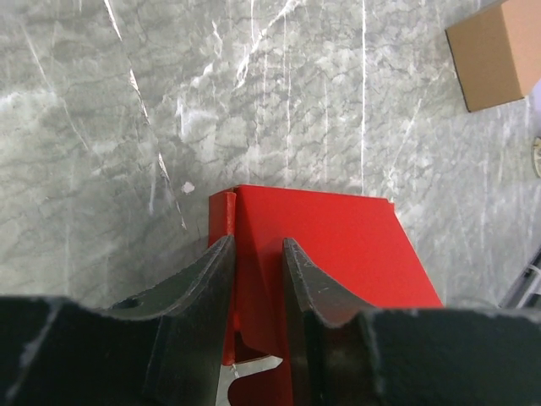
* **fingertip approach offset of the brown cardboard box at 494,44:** 24.3 cm
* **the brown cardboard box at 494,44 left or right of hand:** Right
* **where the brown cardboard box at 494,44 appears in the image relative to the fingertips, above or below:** Above
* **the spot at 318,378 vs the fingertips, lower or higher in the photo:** Lower
